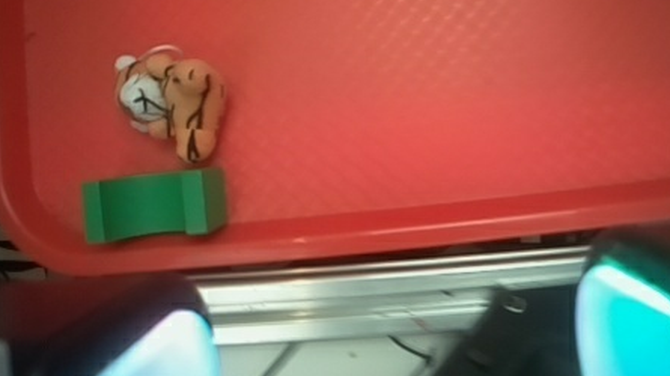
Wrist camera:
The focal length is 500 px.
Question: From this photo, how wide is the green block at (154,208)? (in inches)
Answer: 1.2 inches, roughly.

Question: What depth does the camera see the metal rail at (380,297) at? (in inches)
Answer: Looks like 9.8 inches.

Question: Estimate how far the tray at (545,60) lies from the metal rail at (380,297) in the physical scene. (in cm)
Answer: Straight line: 14.9 centimeters.

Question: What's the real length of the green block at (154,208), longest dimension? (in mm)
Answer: Roughly 65 millimeters at its longest.

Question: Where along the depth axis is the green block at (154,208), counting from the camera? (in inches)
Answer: 9.3 inches.

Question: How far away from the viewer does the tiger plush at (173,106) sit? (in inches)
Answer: The camera is 9.1 inches from the tiger plush at (173,106).

